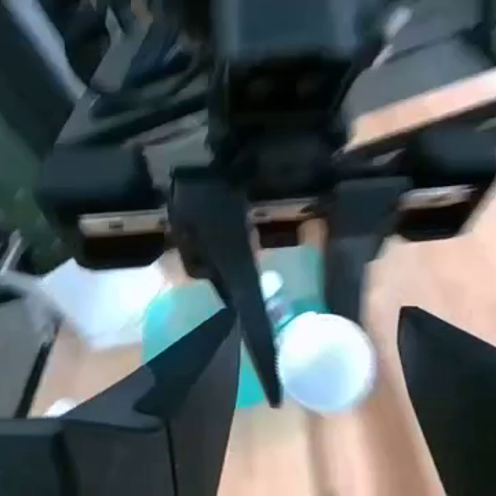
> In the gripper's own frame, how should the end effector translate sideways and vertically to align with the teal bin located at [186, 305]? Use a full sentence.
Aligning the claw with the teal bin located at [186, 305] in the tool frame takes 112 millimeters left and 164 millimeters down.
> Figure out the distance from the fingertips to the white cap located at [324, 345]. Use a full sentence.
The Euclidean distance from the gripper fingertips to the white cap located at [324, 345] is 16 millimeters.
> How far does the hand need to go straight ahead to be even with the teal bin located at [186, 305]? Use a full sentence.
The remaining forward travel before the fingers are even with the teal bin located at [186, 305] is 319 millimeters.
